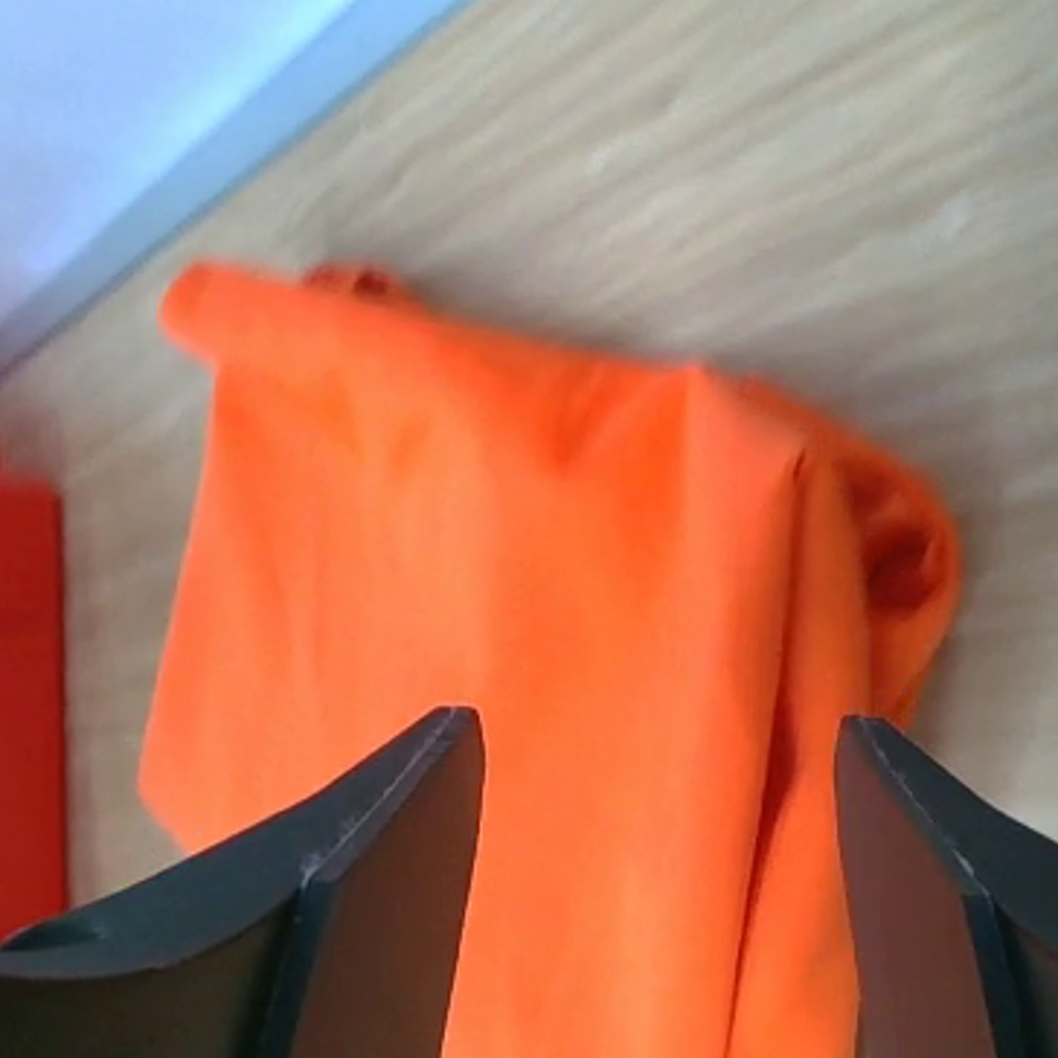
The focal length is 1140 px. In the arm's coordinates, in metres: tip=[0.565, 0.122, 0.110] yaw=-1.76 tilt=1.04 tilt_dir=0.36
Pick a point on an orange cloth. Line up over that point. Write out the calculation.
Orange cloth: pixel (652, 565)
Where the gripper would land: (928, 686)
Error right in the picture: about -0.047 m
Error up in the picture: about 0.021 m
Picture right, in the arm's axes = (cos(yaw), sin(yaw)) = (cos(-1.76), sin(-1.76)) = (-0.188, -0.982)
Picture up, in the arm's axes = (-sin(yaw), cos(yaw)) = (0.982, -0.188)
Move = error right * picture right + error up * picture up = -0.047 * (-0.188, -0.982) + 0.021 * (0.982, -0.188) = (0.029, 0.042) m
New position = tip + move = (0.565, 0.122) + (0.029, 0.042) = (0.594, 0.164) m
Distance to move = sqrt(0.029^2 + 0.042^2) = 0.051 m
Lined up to begin with (within 0.02 m)? 0.051 >= 0.02, so no
